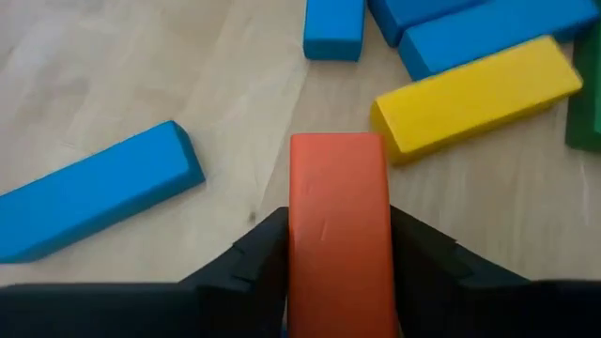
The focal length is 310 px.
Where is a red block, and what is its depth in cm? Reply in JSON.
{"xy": [340, 236], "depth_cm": 8.3}
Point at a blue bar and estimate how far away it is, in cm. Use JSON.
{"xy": [95, 201], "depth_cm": 10.6}
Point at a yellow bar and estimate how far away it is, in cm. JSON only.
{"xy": [476, 97], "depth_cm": 11.2}
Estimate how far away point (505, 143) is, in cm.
12.2
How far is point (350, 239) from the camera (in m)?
0.083
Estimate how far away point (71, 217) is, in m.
0.105
